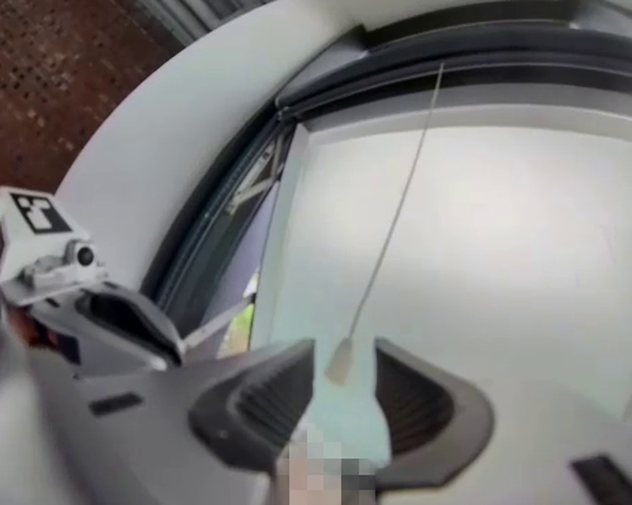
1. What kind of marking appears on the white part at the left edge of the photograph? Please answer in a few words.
A black-and-white square fiducial-style marker
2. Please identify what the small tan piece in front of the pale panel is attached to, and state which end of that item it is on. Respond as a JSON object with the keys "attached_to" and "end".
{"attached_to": "thin cord", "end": "lower end"}
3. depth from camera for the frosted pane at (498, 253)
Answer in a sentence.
The distance from the camera to the frosted pane at (498, 253) is 229 mm.
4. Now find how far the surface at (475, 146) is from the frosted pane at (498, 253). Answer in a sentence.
The actual distance between the frosted pane at (498, 253) and the surface at (475, 146) is close to 179 mm.
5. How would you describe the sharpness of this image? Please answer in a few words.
Somewhat soft and blurry
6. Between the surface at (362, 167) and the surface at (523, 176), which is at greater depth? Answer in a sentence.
Between the surface at (362, 167) and the surface at (523, 176), the greater distance from the camera belongs to the surface at (362, 167).
